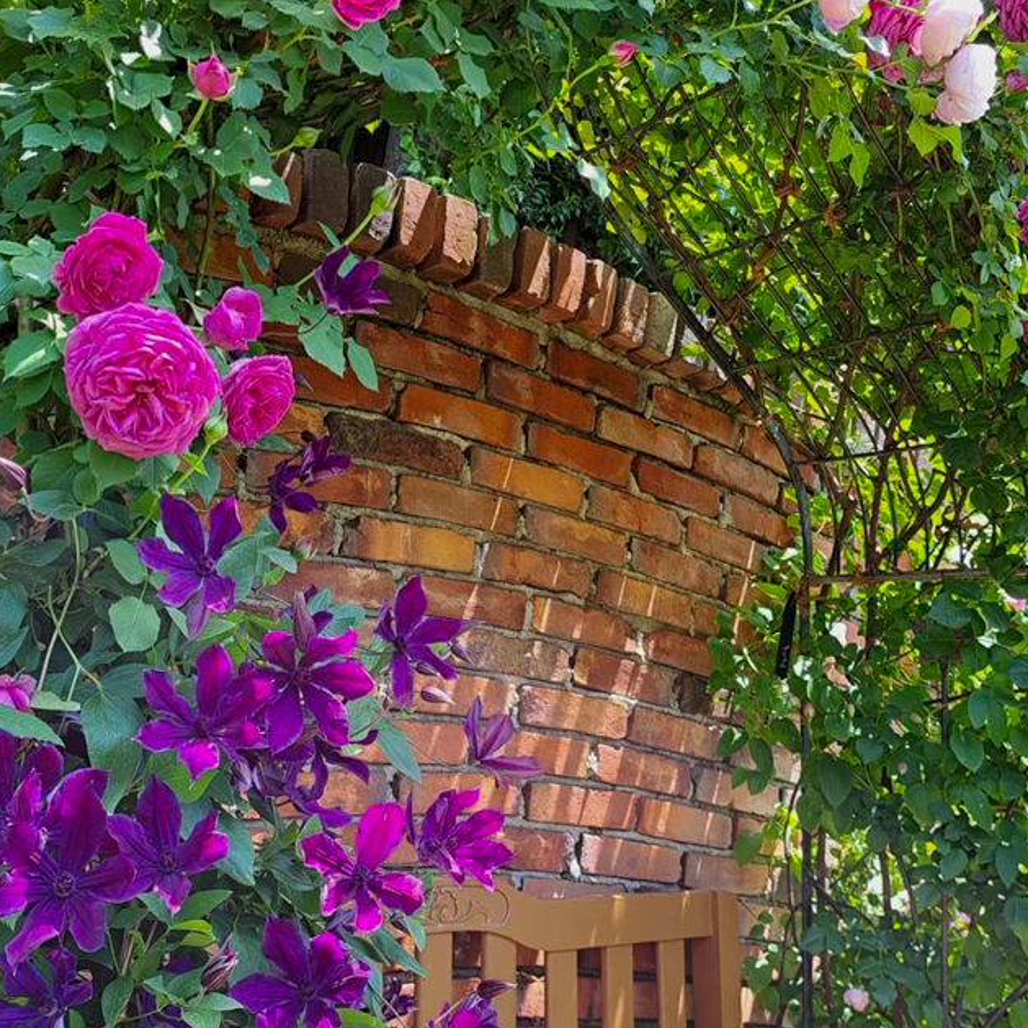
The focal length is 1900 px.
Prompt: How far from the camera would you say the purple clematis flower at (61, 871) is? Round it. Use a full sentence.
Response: The range from the camera to the purple clematis flower at (61, 871) is 4 feet.

